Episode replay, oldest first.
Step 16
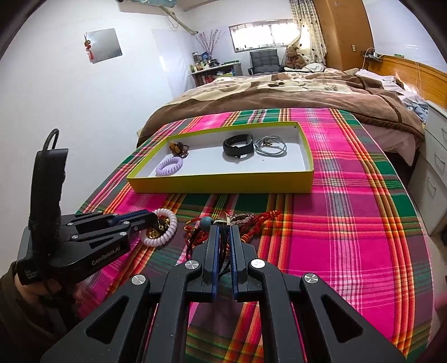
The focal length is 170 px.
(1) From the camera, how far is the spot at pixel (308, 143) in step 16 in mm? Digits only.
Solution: 273
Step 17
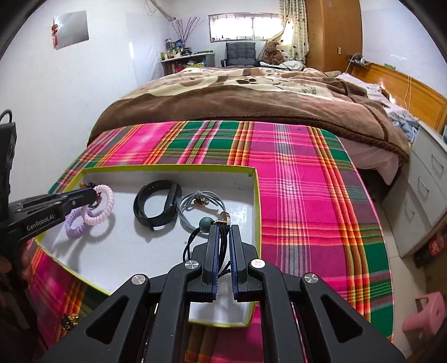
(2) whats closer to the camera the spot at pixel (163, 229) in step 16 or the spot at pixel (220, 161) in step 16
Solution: spot at pixel (163, 229) in step 16
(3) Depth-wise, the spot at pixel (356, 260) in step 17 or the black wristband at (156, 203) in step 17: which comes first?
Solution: spot at pixel (356, 260) in step 17
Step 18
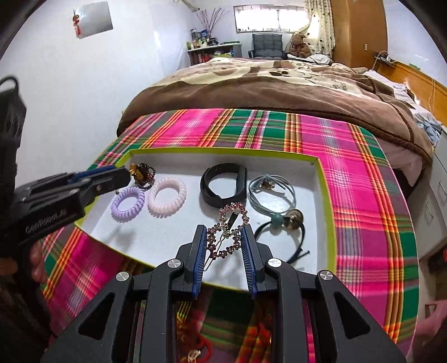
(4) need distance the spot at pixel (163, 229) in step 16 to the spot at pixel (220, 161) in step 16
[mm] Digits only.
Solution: 146
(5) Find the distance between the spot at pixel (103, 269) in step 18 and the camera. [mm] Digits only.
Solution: 149
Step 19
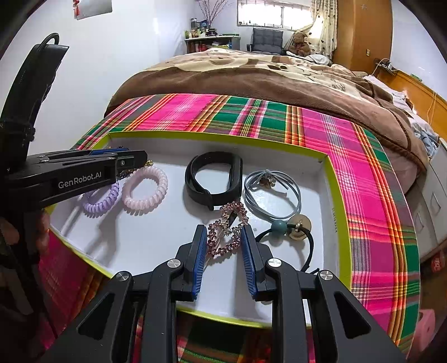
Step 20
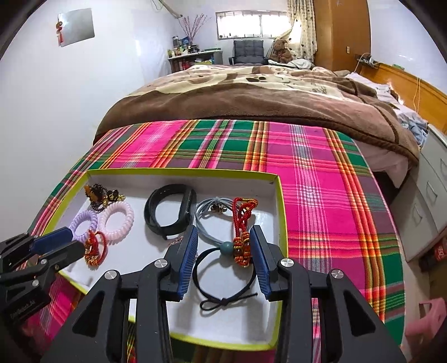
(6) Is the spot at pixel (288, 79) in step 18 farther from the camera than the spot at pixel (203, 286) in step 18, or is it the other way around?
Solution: spot at pixel (288, 79) in step 18
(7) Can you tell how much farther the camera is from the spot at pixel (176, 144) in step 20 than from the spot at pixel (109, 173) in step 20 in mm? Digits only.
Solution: 81
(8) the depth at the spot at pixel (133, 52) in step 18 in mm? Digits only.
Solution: 1186
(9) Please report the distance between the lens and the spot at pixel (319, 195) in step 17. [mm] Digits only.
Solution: 189
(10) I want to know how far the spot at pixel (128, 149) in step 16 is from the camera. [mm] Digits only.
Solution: 1521
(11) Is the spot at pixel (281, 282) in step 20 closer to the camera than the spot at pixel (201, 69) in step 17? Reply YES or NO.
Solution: YES
